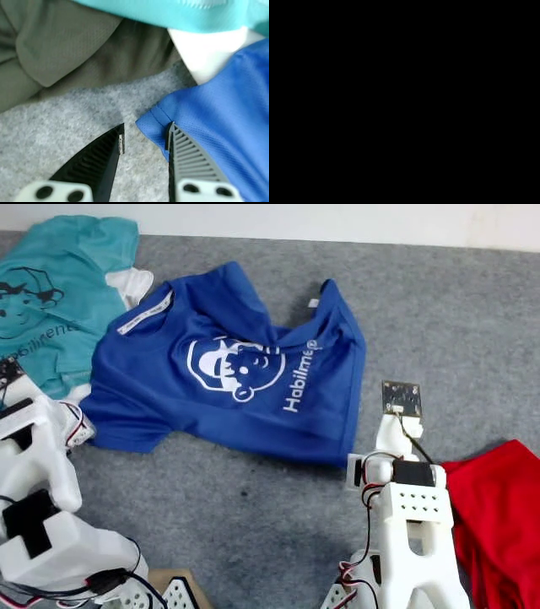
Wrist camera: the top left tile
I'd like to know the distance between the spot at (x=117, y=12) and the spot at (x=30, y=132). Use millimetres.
84 mm
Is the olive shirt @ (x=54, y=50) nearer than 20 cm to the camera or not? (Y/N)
Y
